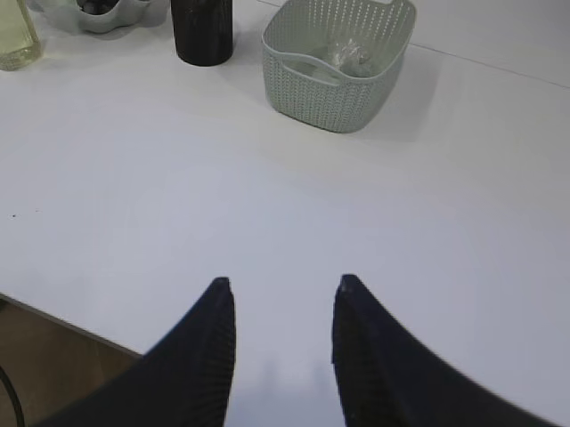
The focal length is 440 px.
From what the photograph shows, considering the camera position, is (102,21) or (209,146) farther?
(102,21)

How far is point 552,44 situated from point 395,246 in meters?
0.50

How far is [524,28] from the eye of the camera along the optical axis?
28.32 inches

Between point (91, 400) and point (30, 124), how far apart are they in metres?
0.51

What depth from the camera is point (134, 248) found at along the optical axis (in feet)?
1.32

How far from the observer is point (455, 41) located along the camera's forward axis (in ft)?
2.22

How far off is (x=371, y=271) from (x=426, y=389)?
345 mm

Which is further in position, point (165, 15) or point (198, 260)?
point (165, 15)

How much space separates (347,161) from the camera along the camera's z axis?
1.637ft

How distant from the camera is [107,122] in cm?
50.5

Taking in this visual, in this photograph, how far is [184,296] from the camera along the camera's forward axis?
37.5 centimetres

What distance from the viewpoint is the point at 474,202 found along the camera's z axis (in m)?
0.48

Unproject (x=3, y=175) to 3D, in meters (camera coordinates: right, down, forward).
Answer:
(-0.285, -0.022, 0.443)

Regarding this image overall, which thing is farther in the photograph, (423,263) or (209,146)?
(209,146)

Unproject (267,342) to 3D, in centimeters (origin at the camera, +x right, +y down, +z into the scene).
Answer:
(-1.6, 11.8, 35.5)

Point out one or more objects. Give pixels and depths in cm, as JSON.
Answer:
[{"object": "basket", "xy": [344, 62], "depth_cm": 56.9}]

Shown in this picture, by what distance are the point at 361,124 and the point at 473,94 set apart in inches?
7.35

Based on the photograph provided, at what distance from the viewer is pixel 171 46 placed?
61.1 cm
